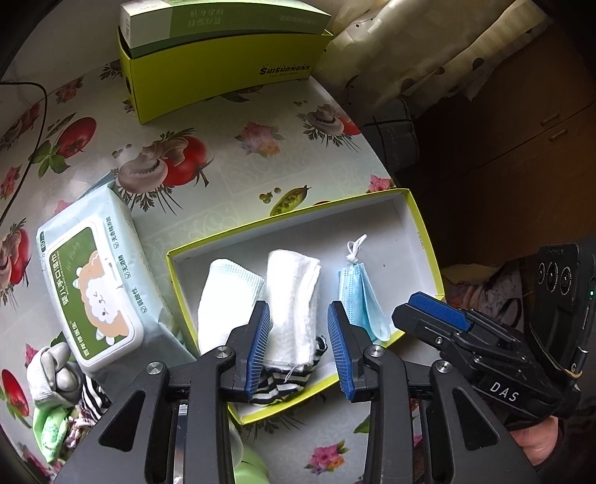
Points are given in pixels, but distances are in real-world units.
- what is distance between point (455, 346) and point (158, 117)
- Best guess: 35.5 cm.
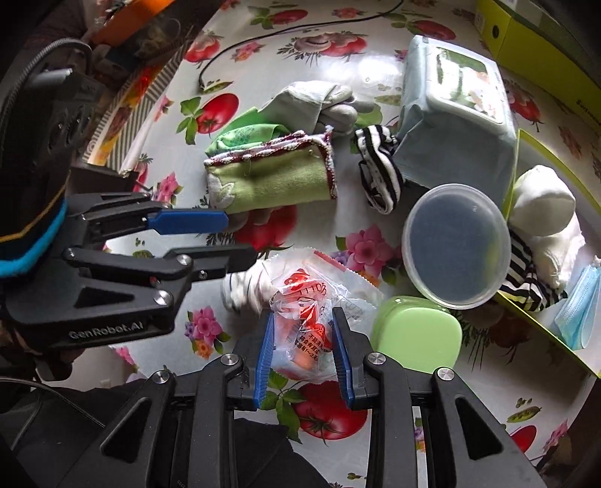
- what is distance between point (128, 198) and point (206, 97)
- Best guess: 22.0 cm.
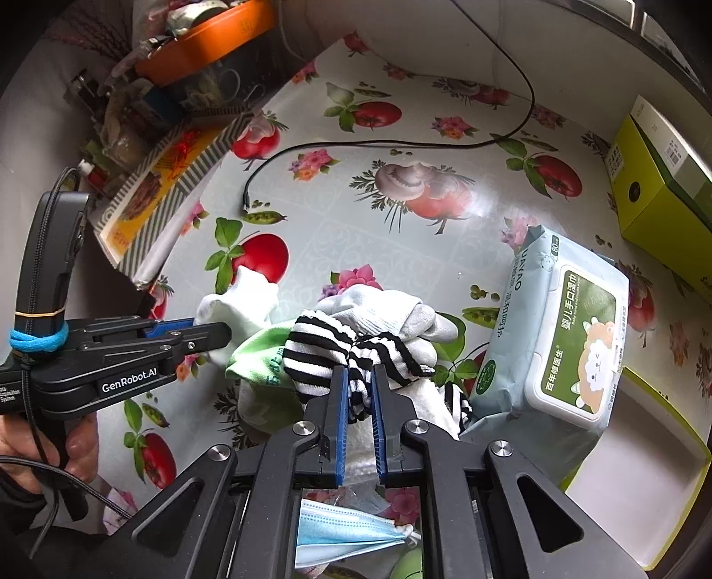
- what is distance between point (130, 362) and point (210, 151)
- Best guess: 36.4 cm.
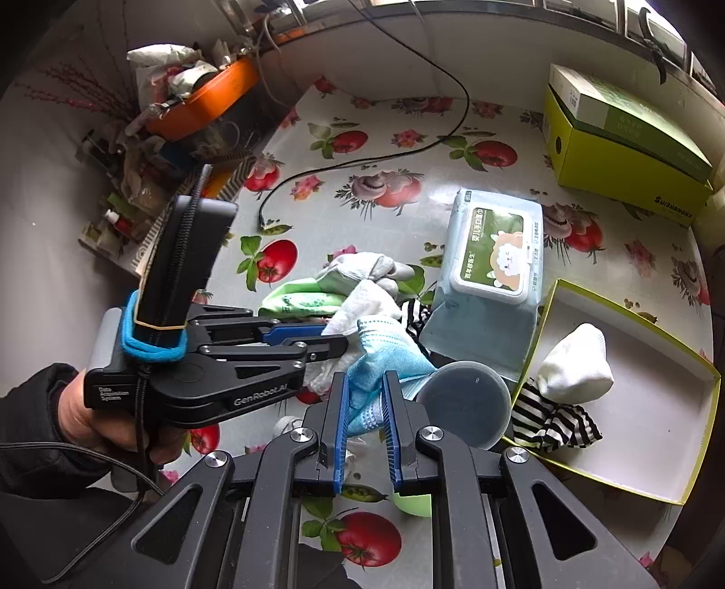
- what is distance between point (264, 110) and point (259, 369)
- Best guess: 65.3 cm.
